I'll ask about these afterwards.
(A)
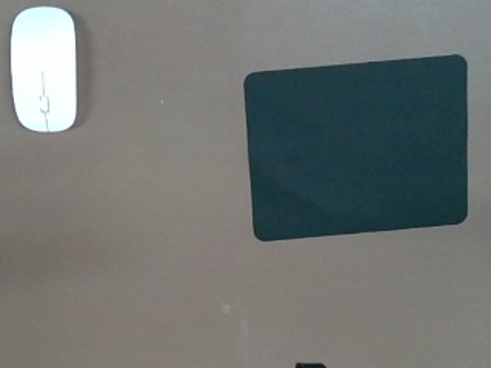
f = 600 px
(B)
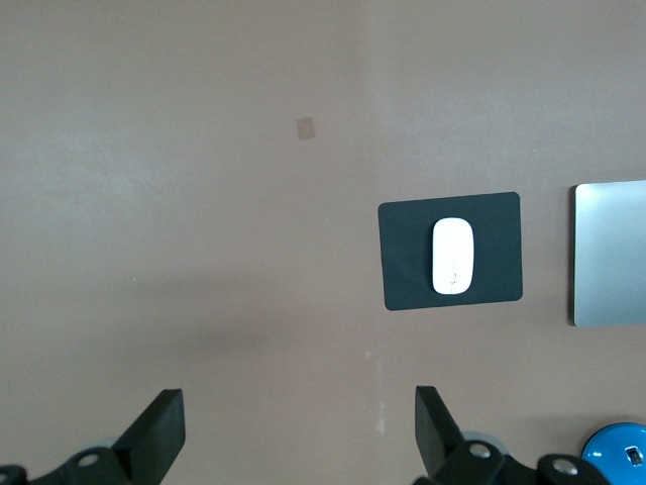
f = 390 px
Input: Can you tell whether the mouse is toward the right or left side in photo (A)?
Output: left
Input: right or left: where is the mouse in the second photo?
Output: right
